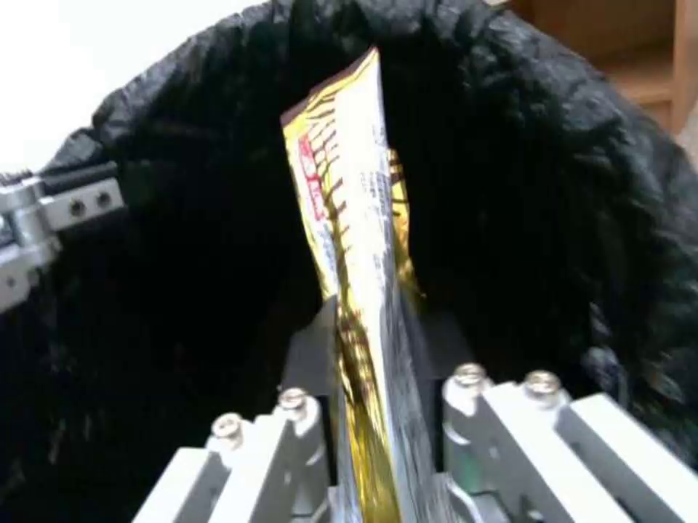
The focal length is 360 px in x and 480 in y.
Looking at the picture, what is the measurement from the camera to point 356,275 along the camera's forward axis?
12.3 centimetres

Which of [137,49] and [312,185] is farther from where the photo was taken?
[137,49]

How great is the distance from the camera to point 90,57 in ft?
1.418

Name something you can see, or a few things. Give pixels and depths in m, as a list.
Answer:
- wrapper (349, 189): 0.130 m

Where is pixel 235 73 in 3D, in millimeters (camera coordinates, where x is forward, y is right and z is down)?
(178, -57, -70)

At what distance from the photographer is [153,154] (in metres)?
0.170

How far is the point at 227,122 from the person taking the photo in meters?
0.187

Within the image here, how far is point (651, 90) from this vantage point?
713 millimetres

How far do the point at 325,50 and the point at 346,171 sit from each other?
0.069 metres

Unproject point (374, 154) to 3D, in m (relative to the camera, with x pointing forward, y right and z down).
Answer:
(0.128, 0.009, -0.028)

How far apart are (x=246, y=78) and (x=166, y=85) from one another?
0.037m

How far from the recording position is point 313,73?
0.182 metres

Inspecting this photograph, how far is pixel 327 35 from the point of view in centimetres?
17.1

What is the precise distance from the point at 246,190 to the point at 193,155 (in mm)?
33

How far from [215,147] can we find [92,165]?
0.181 feet

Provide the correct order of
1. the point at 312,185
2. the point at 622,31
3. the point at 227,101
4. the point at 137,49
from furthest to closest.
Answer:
the point at 622,31 → the point at 137,49 → the point at 227,101 → the point at 312,185

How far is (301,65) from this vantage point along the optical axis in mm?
180
